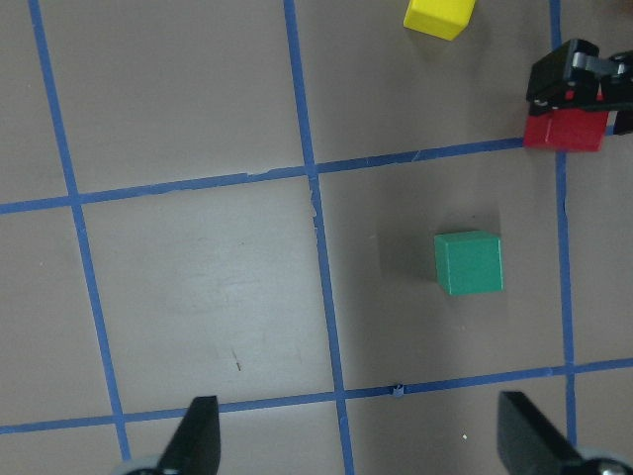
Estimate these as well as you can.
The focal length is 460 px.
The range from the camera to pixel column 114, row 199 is 18.1in.
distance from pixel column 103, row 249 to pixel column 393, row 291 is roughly 11.8in
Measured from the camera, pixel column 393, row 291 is 18.4in away.
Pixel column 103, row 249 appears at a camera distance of 18.4in.
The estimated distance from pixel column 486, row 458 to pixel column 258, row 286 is 12.2in.
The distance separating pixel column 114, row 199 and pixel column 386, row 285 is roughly 11.3in.
